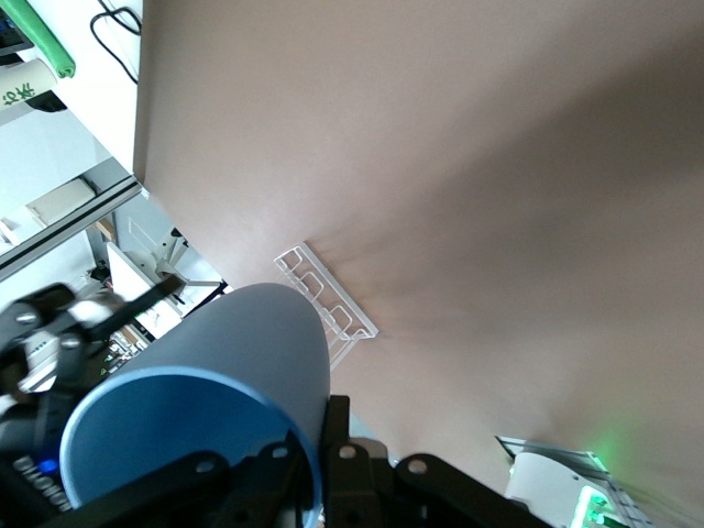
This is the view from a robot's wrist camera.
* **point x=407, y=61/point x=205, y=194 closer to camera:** point x=407, y=61
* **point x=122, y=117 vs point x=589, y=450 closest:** point x=589, y=450
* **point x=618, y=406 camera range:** 54.3 centimeters
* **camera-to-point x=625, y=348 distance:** 47.3 centimeters
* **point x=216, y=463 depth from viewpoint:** 11.1 centimeters
